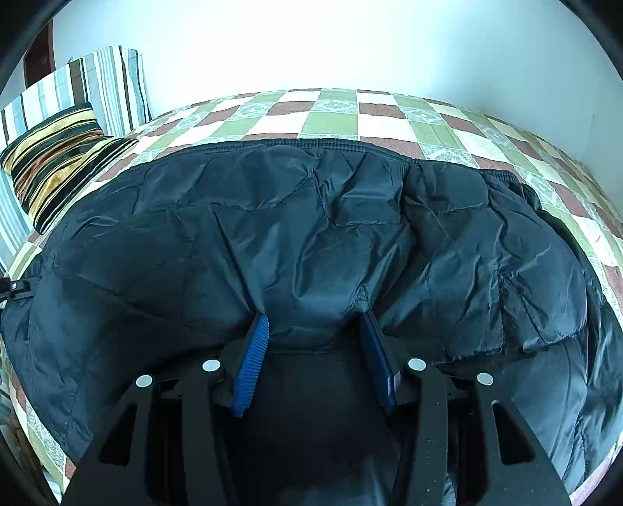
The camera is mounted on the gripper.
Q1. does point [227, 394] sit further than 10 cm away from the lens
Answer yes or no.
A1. No.

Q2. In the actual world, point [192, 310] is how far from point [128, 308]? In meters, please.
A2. 0.045 m.

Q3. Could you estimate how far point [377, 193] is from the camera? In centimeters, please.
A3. 16.0 cm.

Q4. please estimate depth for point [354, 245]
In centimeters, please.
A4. 13.2 cm.

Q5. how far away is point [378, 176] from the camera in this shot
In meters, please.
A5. 0.166 m.

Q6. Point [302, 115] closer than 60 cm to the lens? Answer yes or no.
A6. Yes.

